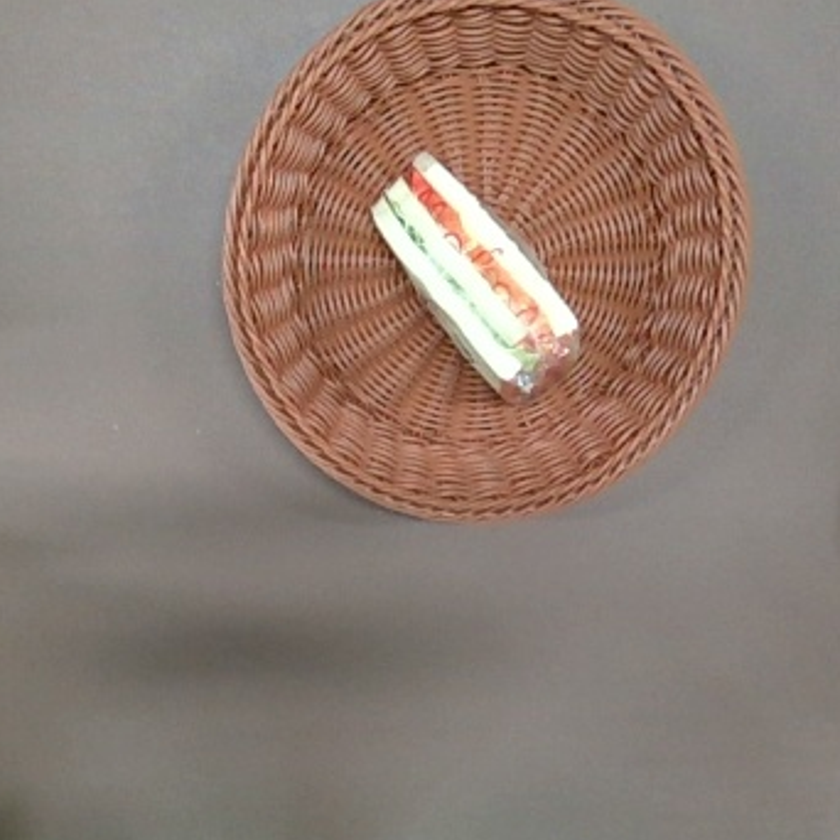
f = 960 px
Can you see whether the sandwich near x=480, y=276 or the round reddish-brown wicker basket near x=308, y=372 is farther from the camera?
the round reddish-brown wicker basket
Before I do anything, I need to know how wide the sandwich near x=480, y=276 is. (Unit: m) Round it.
0.05 meters
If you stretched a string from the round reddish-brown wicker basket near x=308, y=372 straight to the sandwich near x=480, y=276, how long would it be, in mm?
130 millimeters
